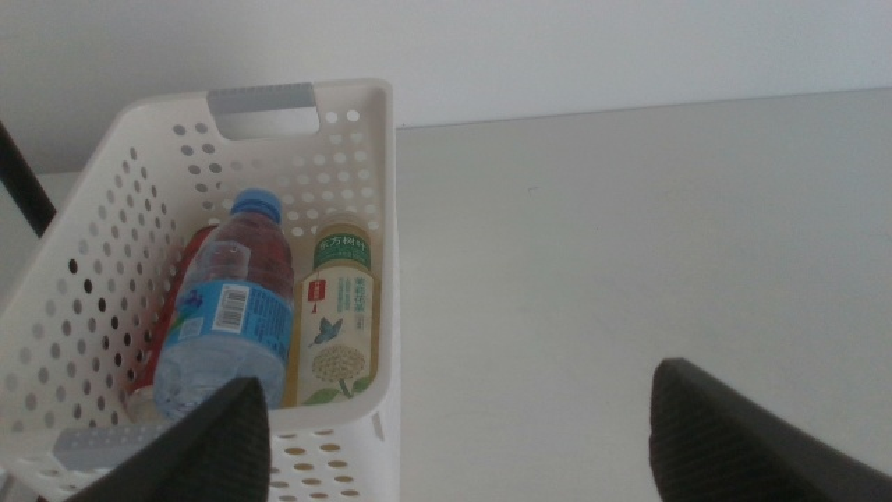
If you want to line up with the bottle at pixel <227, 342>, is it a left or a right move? left
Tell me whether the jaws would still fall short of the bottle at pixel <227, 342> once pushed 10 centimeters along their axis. Yep.
